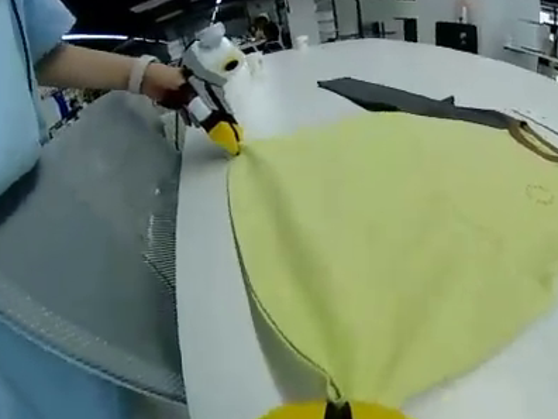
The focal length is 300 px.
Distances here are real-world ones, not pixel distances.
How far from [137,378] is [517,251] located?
278 mm

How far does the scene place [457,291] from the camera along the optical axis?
151mm

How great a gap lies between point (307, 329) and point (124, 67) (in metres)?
0.445

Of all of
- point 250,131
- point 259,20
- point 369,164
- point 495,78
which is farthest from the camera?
point 259,20

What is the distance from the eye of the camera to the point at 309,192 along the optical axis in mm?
283

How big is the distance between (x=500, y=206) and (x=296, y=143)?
0.852ft

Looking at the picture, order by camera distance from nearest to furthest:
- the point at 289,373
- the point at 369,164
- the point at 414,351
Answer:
the point at 414,351, the point at 289,373, the point at 369,164

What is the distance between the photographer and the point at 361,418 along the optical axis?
7.7 centimetres

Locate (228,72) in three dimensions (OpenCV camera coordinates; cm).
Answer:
(-7.9, -20.1, 40.0)

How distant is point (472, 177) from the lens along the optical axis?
0.254 meters

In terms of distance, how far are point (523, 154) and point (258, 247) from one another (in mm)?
334

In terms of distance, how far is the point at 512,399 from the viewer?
95 mm

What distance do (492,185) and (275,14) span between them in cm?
636.1

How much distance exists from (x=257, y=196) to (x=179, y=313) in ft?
0.471

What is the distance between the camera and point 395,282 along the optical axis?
16.9 centimetres

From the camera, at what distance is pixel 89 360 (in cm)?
12.9

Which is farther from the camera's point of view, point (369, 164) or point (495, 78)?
point (495, 78)

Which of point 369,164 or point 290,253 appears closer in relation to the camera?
point 290,253

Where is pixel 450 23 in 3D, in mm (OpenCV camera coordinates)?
(1403, -1796, 2000)

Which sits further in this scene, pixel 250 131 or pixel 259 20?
pixel 259 20

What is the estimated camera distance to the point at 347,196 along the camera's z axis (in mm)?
267

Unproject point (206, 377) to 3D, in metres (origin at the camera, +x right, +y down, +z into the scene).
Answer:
(-0.049, 0.099, 0.158)

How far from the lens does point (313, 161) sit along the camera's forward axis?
1.103 ft
